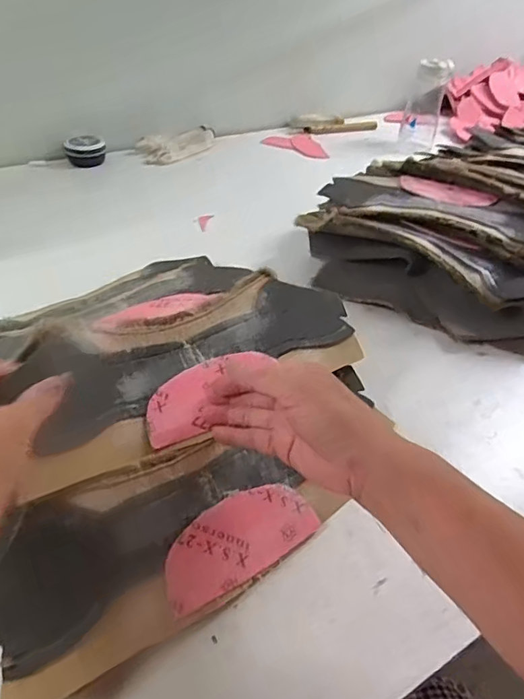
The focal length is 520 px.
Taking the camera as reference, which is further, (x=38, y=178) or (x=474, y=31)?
(x=474, y=31)

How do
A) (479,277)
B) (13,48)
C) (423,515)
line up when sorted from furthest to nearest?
(13,48), (479,277), (423,515)

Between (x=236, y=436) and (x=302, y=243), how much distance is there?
1.489ft

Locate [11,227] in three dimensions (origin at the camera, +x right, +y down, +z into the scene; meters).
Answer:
(-0.398, -0.194, 0.824)

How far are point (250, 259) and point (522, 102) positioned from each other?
0.88m

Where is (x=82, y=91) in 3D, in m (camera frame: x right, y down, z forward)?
(-0.330, -0.473, 0.951)

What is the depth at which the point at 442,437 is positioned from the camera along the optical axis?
52.9 centimetres

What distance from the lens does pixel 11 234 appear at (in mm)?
819

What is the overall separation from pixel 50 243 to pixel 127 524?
60.7 centimetres

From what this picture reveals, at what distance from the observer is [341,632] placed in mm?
374

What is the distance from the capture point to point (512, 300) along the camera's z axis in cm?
61.6

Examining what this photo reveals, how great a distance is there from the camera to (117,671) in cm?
34.5

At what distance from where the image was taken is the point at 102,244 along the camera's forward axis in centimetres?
86.5

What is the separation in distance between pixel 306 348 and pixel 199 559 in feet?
0.70

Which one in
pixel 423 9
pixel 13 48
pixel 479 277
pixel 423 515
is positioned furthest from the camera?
pixel 423 9

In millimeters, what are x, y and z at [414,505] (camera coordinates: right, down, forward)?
(90, 92, 305)

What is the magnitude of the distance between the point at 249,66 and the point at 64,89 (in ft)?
1.51

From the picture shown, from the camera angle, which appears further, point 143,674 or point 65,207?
point 65,207

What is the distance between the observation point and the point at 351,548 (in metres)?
0.42

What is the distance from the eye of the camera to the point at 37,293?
826 mm

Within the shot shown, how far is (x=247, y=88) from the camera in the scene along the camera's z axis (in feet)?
4.02

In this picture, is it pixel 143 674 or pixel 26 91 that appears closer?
pixel 143 674

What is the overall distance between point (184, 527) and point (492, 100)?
131.4cm
